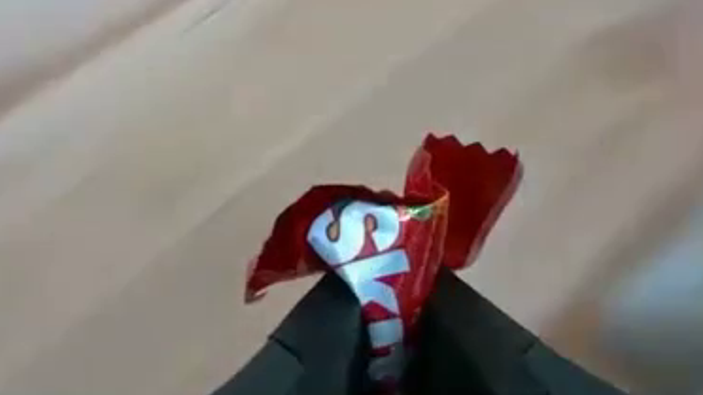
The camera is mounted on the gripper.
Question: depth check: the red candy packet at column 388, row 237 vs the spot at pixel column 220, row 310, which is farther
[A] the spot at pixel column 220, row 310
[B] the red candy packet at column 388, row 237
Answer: [A]

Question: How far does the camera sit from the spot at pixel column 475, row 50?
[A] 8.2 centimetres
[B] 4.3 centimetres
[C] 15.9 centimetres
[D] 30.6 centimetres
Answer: [D]

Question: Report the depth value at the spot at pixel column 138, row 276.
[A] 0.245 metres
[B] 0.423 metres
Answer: [A]

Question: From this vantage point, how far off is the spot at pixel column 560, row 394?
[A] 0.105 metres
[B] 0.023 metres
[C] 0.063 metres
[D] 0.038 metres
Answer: [C]

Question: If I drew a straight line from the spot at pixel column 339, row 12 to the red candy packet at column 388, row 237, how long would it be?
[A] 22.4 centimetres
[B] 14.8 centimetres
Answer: [A]

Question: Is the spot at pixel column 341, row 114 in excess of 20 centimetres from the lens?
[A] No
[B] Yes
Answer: [B]

